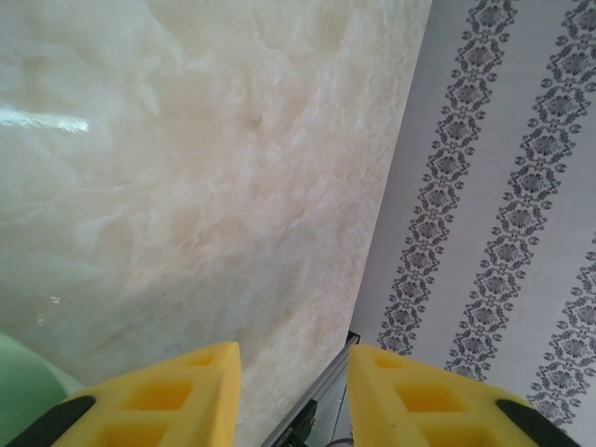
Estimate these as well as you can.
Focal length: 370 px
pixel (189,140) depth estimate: 19.3 cm.
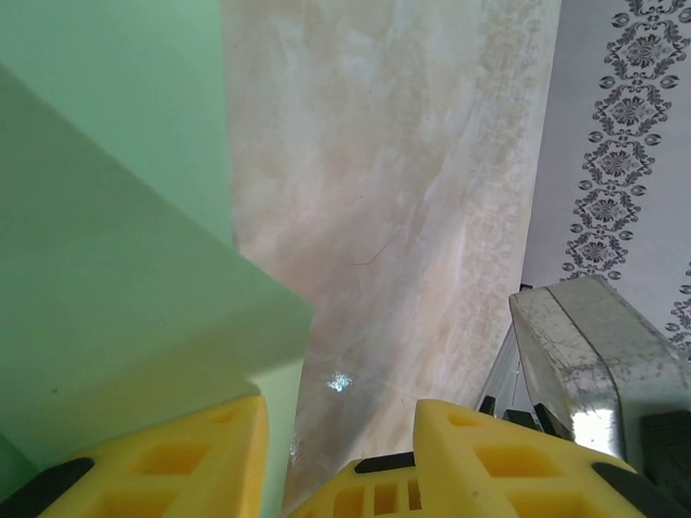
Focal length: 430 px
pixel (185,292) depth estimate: 8.1 cm.
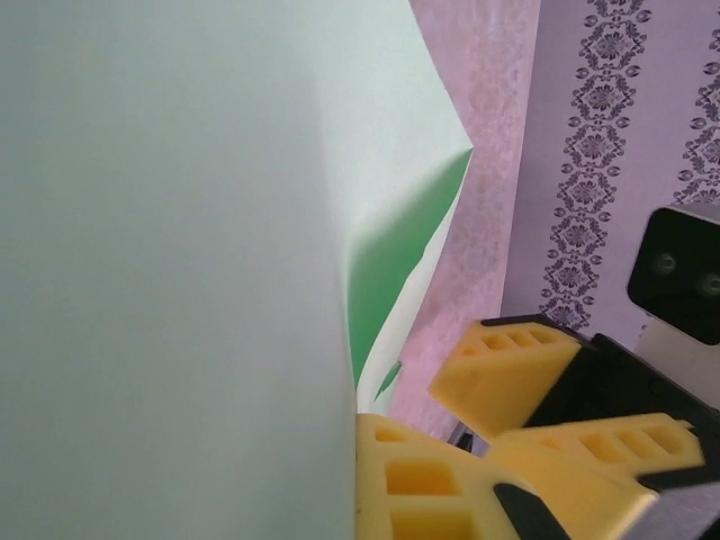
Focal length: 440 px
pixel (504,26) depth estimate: 36.7 cm.
